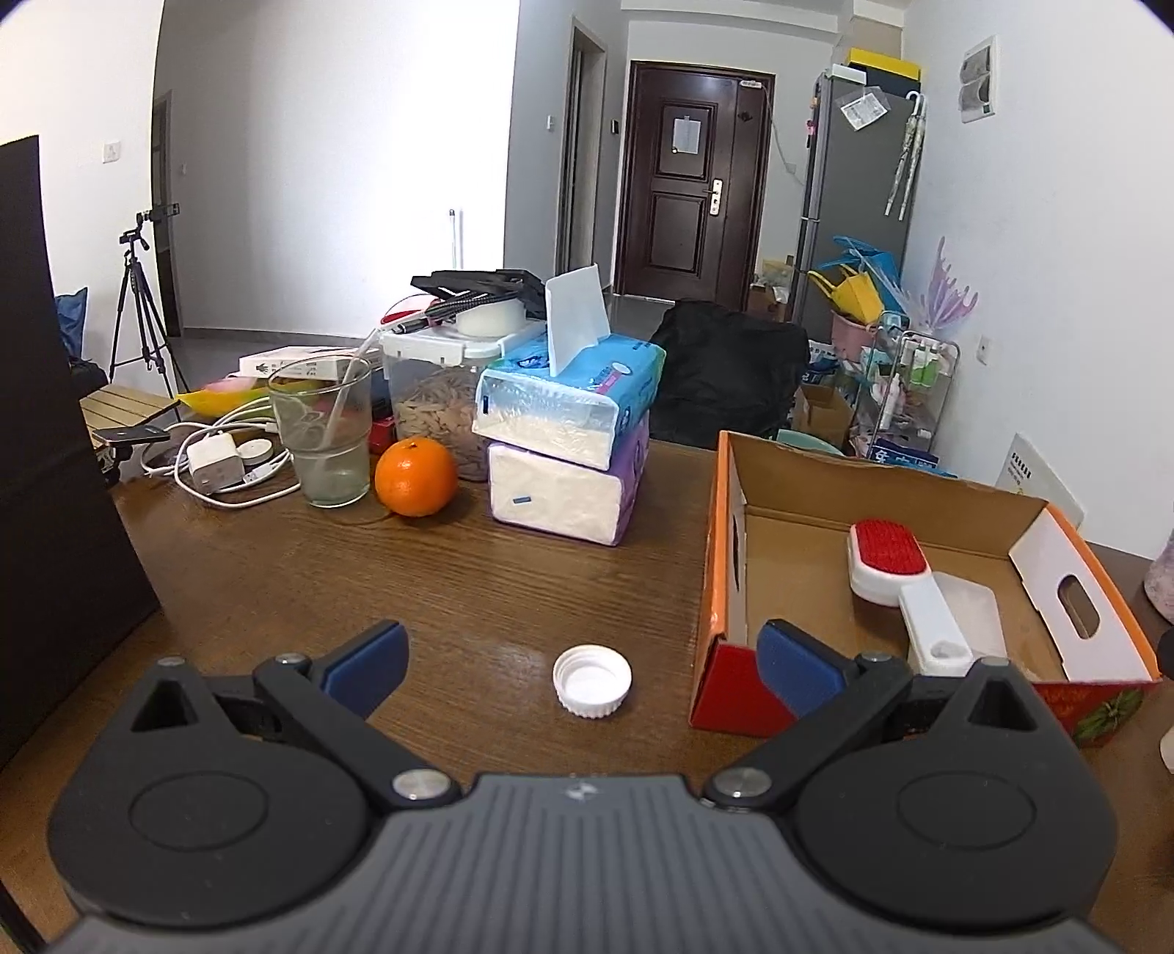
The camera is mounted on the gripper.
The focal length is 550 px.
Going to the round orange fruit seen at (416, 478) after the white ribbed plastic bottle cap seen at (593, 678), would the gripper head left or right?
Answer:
left
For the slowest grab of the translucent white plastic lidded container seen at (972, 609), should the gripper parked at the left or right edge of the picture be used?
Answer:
left
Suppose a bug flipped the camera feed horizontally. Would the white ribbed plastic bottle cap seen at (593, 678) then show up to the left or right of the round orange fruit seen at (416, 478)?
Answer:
left
